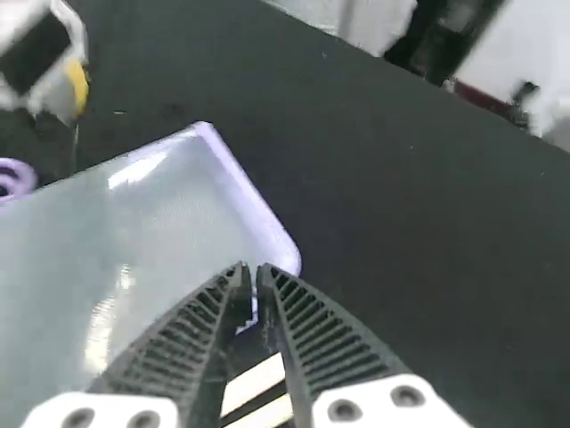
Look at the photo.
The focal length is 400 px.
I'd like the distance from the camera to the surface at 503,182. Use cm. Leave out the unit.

36.3

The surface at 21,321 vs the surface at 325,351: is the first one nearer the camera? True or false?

False

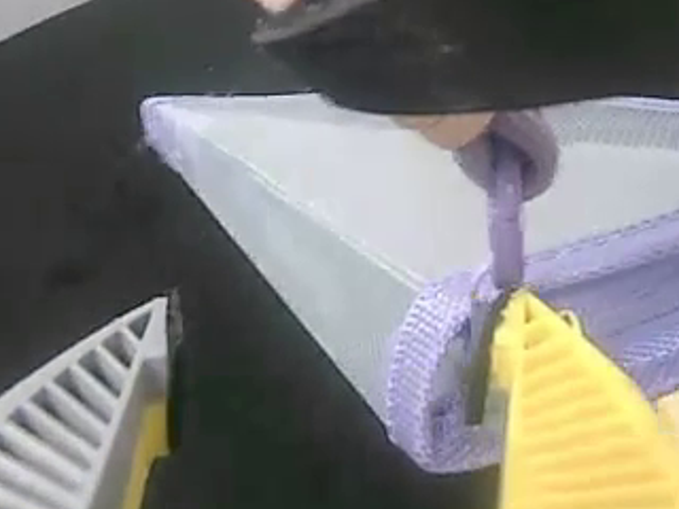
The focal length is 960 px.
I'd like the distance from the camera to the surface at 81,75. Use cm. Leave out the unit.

45.8

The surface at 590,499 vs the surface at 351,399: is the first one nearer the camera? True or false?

True

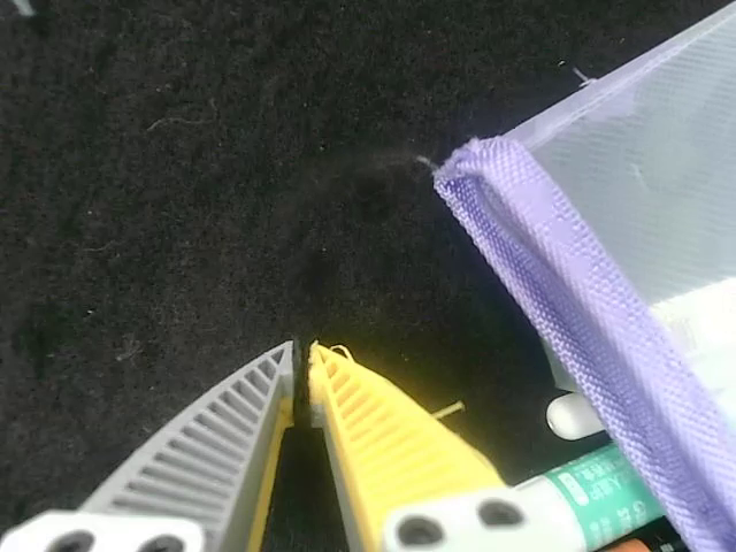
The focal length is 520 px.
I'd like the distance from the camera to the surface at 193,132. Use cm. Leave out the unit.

16.5

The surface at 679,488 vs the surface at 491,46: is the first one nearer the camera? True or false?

True

